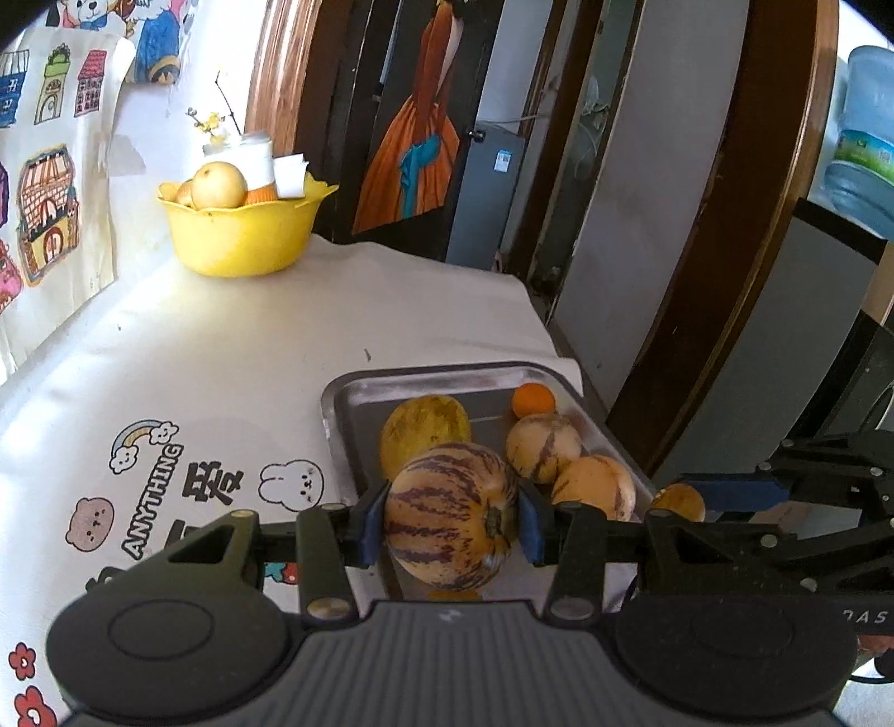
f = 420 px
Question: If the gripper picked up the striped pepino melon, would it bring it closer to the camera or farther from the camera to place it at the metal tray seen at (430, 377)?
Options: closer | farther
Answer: farther

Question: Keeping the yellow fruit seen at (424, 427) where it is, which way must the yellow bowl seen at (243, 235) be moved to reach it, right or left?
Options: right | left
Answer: right

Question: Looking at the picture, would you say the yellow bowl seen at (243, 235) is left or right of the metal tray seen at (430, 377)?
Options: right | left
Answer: left

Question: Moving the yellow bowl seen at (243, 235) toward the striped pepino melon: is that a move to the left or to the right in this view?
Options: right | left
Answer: right

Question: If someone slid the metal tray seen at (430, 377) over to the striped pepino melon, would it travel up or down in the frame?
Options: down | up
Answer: down

